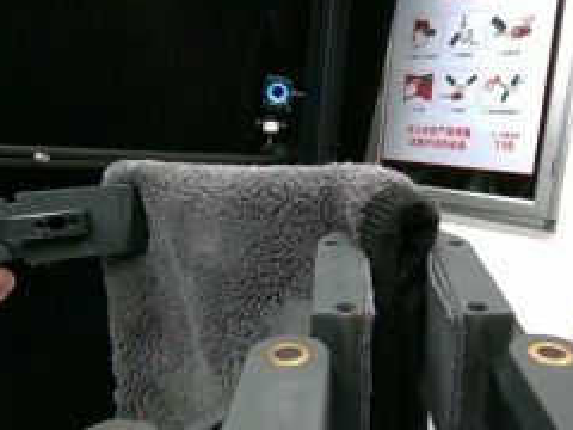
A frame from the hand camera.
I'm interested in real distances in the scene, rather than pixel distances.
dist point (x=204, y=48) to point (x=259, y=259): 1.263 m
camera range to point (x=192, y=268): 0.183 m
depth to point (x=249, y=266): 0.163 m
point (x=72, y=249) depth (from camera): 0.185 m
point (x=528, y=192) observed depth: 1.294 m
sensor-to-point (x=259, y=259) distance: 0.160 m
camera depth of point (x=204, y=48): 1.334 m
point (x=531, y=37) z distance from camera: 1.271 m
